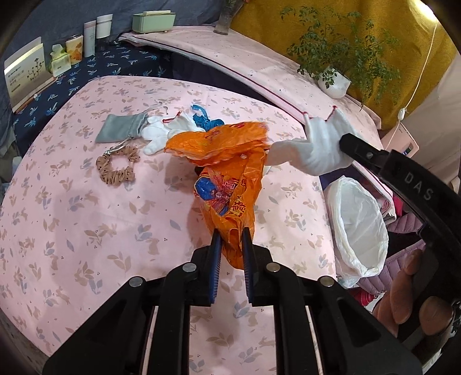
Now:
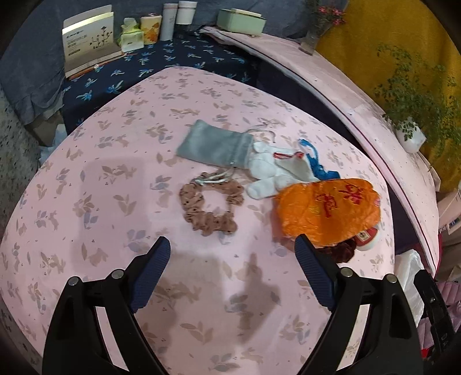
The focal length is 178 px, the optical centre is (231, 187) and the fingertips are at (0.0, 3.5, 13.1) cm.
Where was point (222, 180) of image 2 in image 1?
[121, 147]
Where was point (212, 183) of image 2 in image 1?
[116, 152]
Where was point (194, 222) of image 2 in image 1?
[105, 179]
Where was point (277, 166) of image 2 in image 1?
[166, 128]
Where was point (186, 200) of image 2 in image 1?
[100, 166]
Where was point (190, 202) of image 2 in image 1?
[102, 166]
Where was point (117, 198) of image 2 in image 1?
[62, 182]
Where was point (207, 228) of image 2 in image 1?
[113, 180]
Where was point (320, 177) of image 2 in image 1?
[207, 128]
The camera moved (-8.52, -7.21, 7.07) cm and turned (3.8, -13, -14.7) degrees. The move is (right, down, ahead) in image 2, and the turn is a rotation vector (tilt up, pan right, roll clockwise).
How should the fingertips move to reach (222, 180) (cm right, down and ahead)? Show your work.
In image 1: (121, 147)
Lens distortion: too large to triangulate
Depth by eye ≈ 21.5 cm
Right of the camera = (x − centre x) × depth / focal length = (222 − 231) × 21.5 / 178 = -1.1 cm
Down from the camera = (y − centre y) × depth / focal length = (180 − 187) × 21.5 / 178 = -0.8 cm
Offset = (right, down, depth) − fingertips = (-1.1, -0.8, 21.5) − (0.0, 3.5, 13.1) = (-1.1, -4.3, 8.4) cm
Would closing now pinch that exact spot? no
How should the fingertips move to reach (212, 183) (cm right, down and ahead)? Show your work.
In image 1: (116, 152)
Lens distortion: too large to triangulate
Depth by eye ≈ 21.2 cm
Right of the camera = (x − centre x) × depth / focal length = (212 − 231) × 21.2 / 178 = -2.3 cm
Down from the camera = (y − centre y) × depth / focal length = (183 − 187) × 21.2 / 178 = -0.5 cm
Offset = (right, down, depth) − fingertips = (-2.3, -0.5, 21.2) − (0.0, 3.5, 13.1) = (-2.3, -4.0, 8.1) cm
Would closing now pinch that exact spot? no
